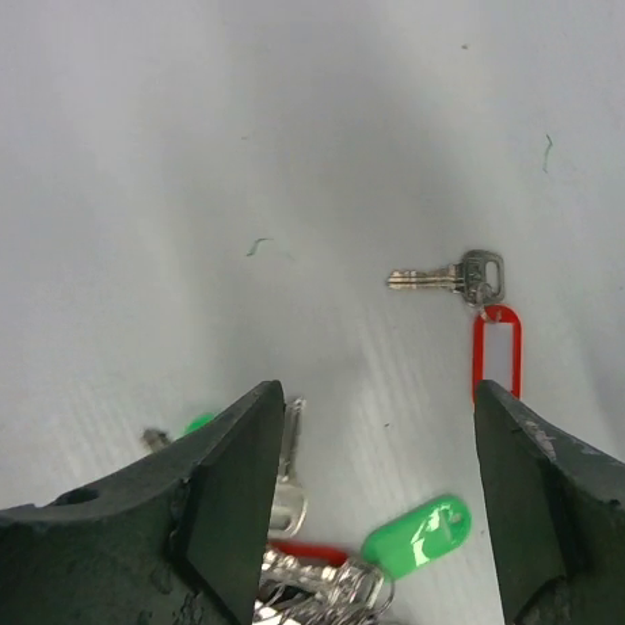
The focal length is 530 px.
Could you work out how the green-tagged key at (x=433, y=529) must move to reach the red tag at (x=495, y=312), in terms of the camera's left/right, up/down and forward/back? right by 1.1 inches, then up by 3.5 inches, then forward by 0.4 inches
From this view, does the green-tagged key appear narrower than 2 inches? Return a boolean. true
